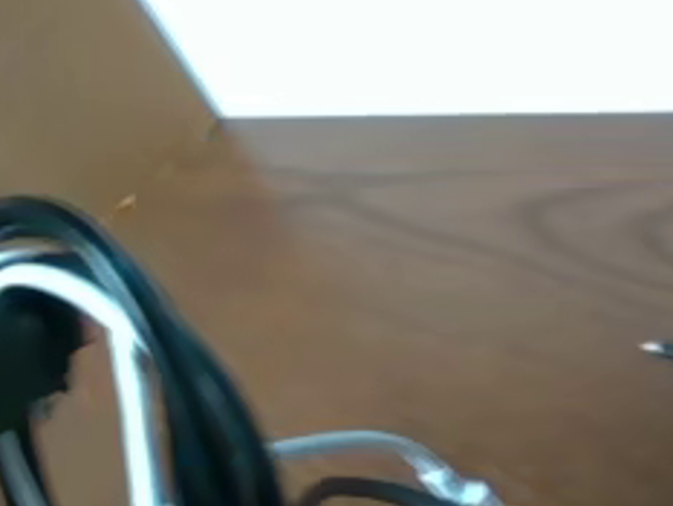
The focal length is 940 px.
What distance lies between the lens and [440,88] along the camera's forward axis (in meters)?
0.753

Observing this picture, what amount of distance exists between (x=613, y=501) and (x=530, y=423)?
0.069m

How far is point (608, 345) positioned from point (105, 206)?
0.637 m

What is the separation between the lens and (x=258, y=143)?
3.084 feet

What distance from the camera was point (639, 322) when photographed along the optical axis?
0.484 m

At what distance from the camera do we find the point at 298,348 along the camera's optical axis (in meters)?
0.624

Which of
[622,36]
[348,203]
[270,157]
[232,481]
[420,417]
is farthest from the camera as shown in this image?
[270,157]

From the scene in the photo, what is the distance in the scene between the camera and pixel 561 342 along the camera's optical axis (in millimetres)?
501

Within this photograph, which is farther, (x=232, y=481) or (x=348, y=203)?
(x=348, y=203)

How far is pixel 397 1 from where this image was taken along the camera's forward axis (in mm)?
717

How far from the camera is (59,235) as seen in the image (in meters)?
0.141

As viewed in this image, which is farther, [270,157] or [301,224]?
[270,157]

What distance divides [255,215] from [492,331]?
1.070 feet

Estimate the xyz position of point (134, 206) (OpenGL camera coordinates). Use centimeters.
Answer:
(-21.5, 4.8, -99.0)

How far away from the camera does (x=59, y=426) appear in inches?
28.03

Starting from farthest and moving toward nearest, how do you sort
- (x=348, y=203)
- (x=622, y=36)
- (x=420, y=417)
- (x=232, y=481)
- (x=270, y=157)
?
1. (x=270, y=157)
2. (x=348, y=203)
3. (x=622, y=36)
4. (x=420, y=417)
5. (x=232, y=481)

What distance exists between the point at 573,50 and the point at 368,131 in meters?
0.230

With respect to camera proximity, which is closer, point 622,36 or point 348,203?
point 622,36

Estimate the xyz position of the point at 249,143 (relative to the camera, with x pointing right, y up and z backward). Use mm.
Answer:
(-88, 108, -949)

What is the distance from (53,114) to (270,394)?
47.7 cm

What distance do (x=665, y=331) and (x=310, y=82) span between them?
48.7 centimetres

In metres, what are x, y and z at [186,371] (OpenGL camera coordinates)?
(-0.019, -0.015, -0.117)

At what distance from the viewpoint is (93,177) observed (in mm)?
971
